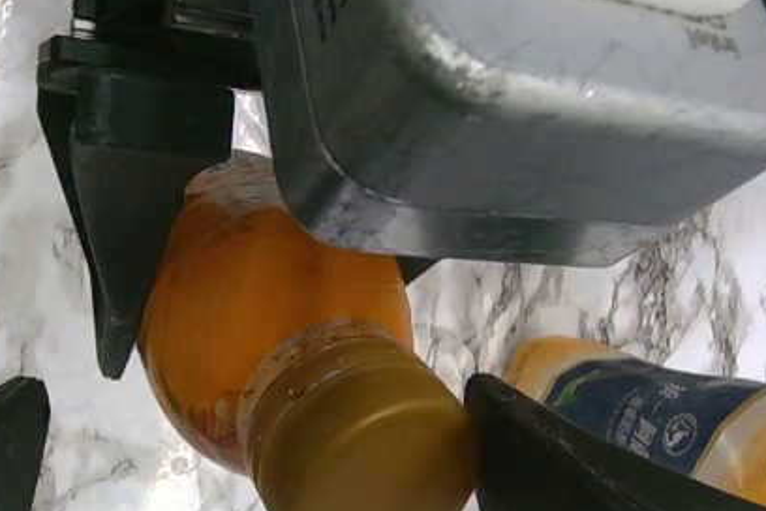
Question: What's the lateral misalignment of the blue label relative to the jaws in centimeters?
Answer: 16.2 cm to the right

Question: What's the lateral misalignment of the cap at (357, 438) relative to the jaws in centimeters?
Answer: 1.8 cm to the right

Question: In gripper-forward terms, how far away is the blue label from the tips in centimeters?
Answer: About 7.5 cm

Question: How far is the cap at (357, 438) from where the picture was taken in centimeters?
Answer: About 11.9 cm

